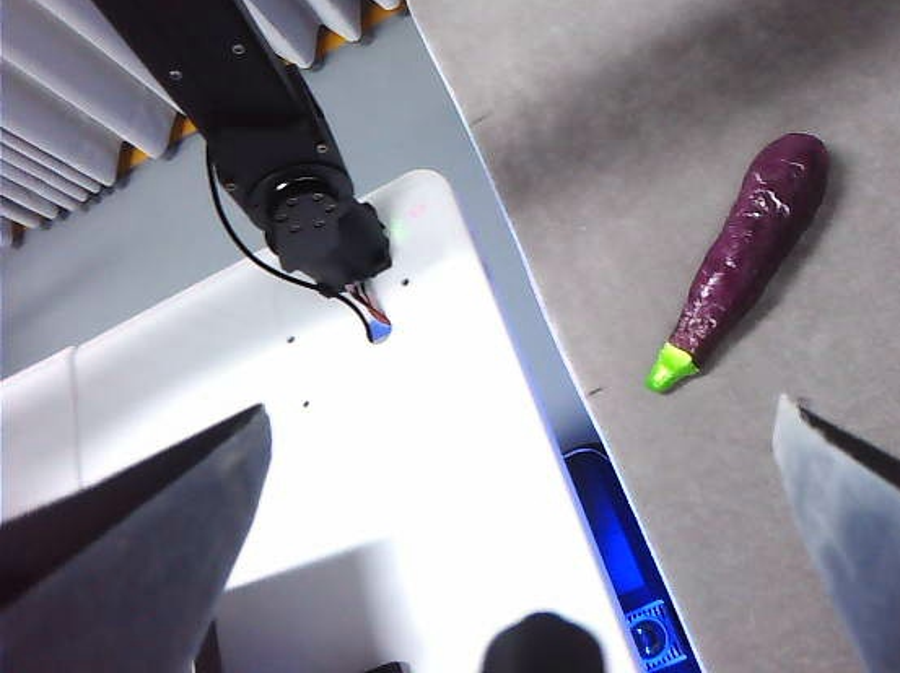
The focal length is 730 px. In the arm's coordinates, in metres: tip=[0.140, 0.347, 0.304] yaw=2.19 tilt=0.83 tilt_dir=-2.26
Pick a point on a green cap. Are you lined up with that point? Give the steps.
Green cap: pixel (674, 363)
Spot straight below the gripper: (676, 545)
Error right in the picture ≈ 0.008 m
Error up in the picture ≈ 0.092 m
Picture right, in the arm's axes = (cos(yaw), sin(yaw)) = (cos(2.19), sin(2.19)) = (-0.580, 0.814)
Picture up, in the arm's axes = (-sin(yaw), cos(yaw)) = (-0.814, -0.580)
Move = error right × picture right + error up × picture up = 0.008 × (-0.580, 0.814) + 0.092 × (-0.814, -0.580) = (-0.080, -0.047) m
Target = tip + move = (0.140, 0.347) + (-0.080, -0.047) = (0.060, 0.300) m
Length of the move = √((-0.080)² + (-0.047)²) = 0.093 m
Lined up (within 0.02 m)? 0.093 ≥ 0.02, so no
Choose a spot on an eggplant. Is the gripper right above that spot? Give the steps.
Eggplant: pixel (783, 186)
Spot straight below the gripper: (676, 545)
Error right in the picture ≈ 0.076 m
Error up in the picture ≈ 0.182 m
Picture right, in the arm's axes = (cos(yaw), sin(yaw)) = (cos(2.19), sin(2.19)) = (-0.580, 0.814)
Picture up, in the arm's axes = (-sin(yaw), cos(yaw)) = (-0.814, -0.580)
Move = error right × picture right + error up × picture up = 0.076 × (-0.580, 0.814) + 0.182 × (-0.814, -0.580) = (-0.192, -0.044) m
Target = tip + move = (0.140, 0.347) + (-0.192, -0.044) = (-0.052, 0.303) m
Length of the move = √((-0.192)² + (-0.044)²) = 0.197 m
Lined up (within 0.02 m)? 0.197 ≥ 0.02, so no
